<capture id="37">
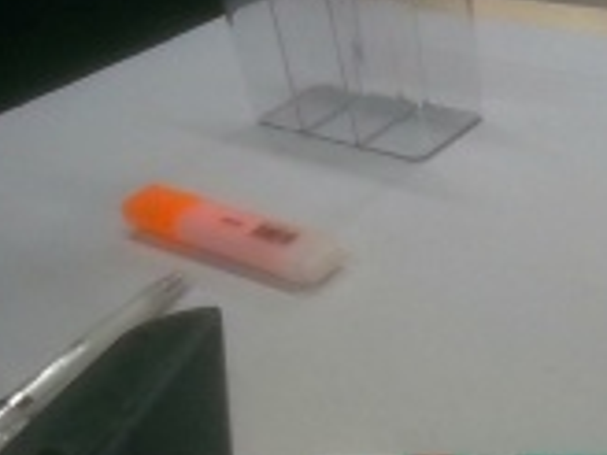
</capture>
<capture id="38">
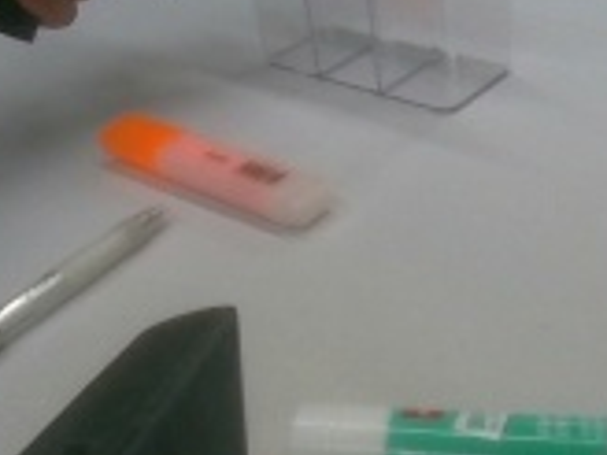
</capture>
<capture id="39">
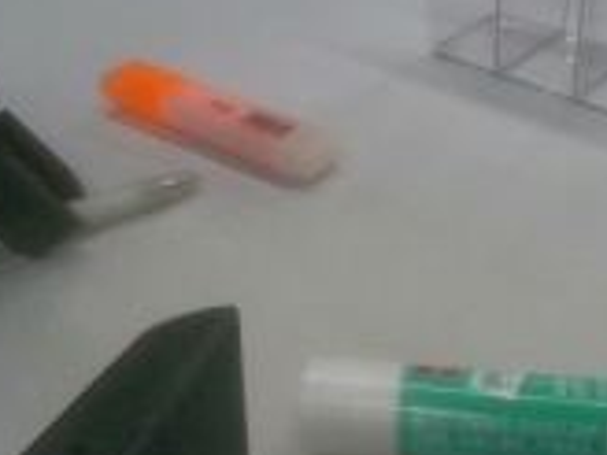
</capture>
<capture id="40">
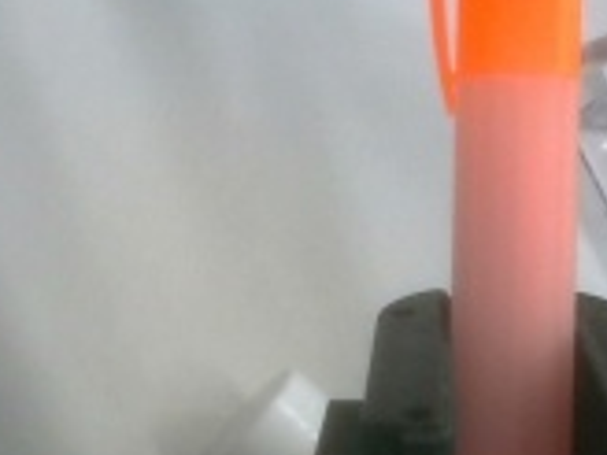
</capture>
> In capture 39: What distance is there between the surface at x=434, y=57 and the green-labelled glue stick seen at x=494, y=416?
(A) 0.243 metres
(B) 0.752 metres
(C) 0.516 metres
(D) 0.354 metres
(A) 0.243 metres
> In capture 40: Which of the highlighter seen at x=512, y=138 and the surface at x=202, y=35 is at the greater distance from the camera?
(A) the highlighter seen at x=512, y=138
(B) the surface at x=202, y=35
(B) the surface at x=202, y=35
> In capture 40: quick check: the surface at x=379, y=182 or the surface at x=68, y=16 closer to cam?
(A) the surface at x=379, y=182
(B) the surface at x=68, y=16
(B) the surface at x=68, y=16
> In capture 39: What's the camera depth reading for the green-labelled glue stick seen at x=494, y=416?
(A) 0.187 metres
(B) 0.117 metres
(A) 0.187 metres
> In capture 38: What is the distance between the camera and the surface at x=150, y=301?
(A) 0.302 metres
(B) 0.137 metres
(A) 0.302 metres
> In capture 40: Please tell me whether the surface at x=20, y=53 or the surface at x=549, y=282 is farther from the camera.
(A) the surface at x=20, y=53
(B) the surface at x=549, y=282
(A) the surface at x=20, y=53
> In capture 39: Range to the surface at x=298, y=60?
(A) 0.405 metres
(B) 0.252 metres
(A) 0.405 metres
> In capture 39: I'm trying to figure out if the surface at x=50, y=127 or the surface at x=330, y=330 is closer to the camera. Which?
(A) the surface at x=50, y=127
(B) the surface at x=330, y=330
(B) the surface at x=330, y=330
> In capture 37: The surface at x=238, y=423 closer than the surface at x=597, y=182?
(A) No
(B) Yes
(B) Yes
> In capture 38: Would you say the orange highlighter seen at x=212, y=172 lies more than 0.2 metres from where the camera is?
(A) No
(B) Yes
(B) Yes
